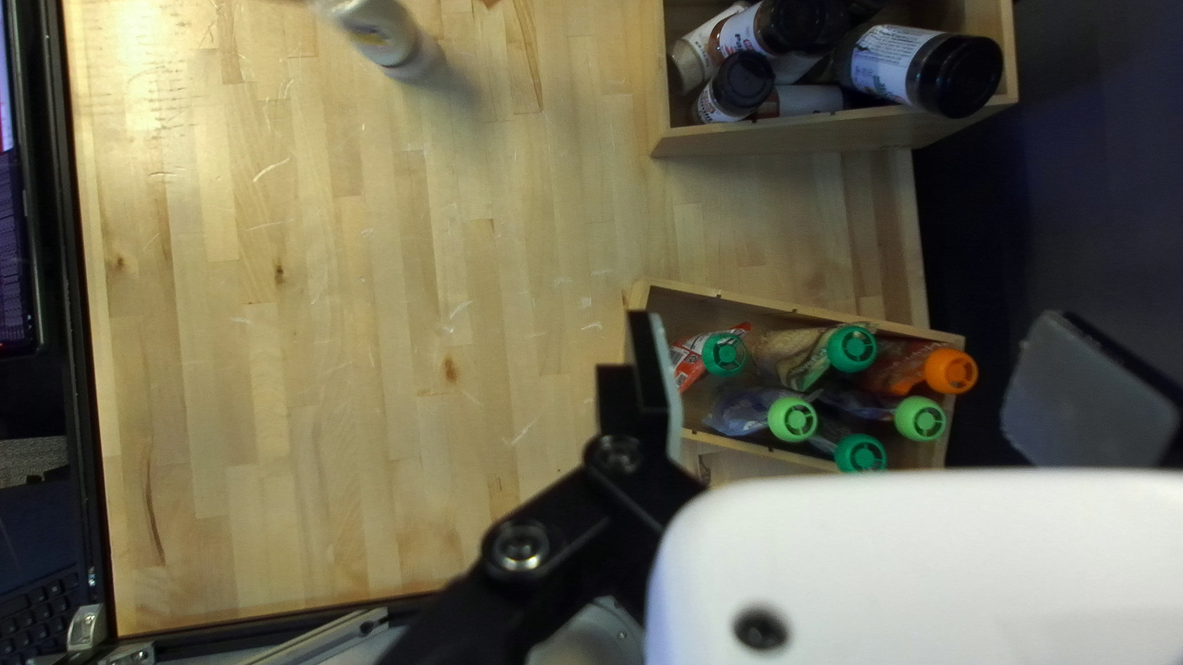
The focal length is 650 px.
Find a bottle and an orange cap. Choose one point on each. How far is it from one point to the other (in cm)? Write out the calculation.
Bottle: pixel (930, 70), depth ~ 45.4 cm
Orange cap: pixel (951, 368), depth ~ 45.0 cm
Offset in the image plane ~ 21.0 cm
Depth offset = 45.4 - 45.0 = 0.4 cm
Total distance = sqrt(offset in the image plane**2 + depth offset**2) = sqrt(21.0**2 + 0.4**2) = 21.0 cm
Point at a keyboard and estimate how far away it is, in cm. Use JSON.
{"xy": [39, 608], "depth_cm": 55.8}
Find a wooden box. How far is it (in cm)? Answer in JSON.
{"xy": [700, 310], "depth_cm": 60.4}
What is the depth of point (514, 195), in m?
0.598
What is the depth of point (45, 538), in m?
0.561
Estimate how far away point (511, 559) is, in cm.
10.1
